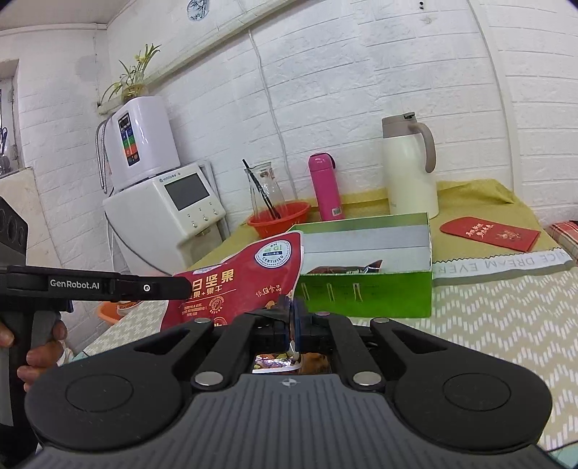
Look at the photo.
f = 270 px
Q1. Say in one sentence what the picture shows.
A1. The picture shows a black gripper in front of a red packet and a green and white box on a cluttered counter by a white brick wall.

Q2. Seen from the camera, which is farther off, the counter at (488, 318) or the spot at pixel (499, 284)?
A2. the spot at pixel (499, 284)

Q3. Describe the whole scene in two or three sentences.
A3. A dark gripper reaches in over a counter with a patterned covering, set against a white-painted brick wall. On the counter are a green and white box, a red packet with white markings, a pink bottle, a pale jug and an orange-red bowl beside a glass container. White appliances stand on the left, with a plant on top of one, and part of a hand holding a black device shows at the left edge.

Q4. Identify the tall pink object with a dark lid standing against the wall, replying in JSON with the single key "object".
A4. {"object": "bottle"}

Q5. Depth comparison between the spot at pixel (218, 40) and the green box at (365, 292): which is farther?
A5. the spot at pixel (218, 40)

